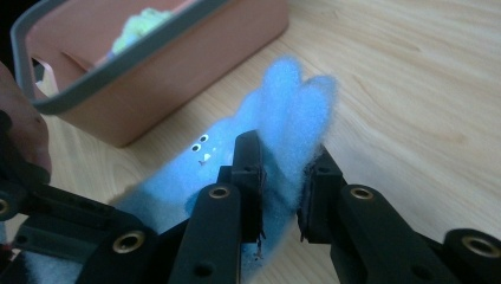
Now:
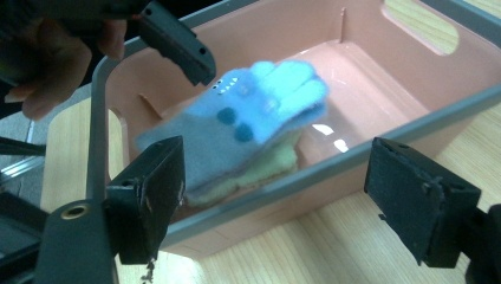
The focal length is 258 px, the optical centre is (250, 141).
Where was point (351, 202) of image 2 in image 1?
[229, 78]
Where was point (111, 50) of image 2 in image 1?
moved
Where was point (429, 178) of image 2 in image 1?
on the gripper
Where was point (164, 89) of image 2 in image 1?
[83, 46]
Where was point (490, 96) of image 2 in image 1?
out of view
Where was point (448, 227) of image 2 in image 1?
on the gripper
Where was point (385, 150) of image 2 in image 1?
on the gripper
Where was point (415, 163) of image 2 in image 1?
on the gripper
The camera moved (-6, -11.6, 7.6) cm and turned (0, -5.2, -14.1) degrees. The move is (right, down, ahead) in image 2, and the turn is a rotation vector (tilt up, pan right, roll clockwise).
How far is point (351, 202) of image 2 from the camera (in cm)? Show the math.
In image 1: (229, 78)
Lens distortion: small
Without the rotation = (229, 78) rotated by (0, 5.2, 14.1) degrees = (268, 78)
Shift in y = 78 − 202 = -124 px
Pixels from centre = 78 − 141 = -63 px
Depth = (focal length × move down − pixels from centre × move ahead) ÷ shift = (258 × (-11.6) − (-63) × 7.6) ÷ (-124) = (-2992.8 − (-478.8)) ÷ (-124) = -2514 ÷ (-124) = 20.3 cm
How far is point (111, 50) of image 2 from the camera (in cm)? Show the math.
In image 1: it moved, so can't triangulate
Depth by eye ≈ 13.6 cm
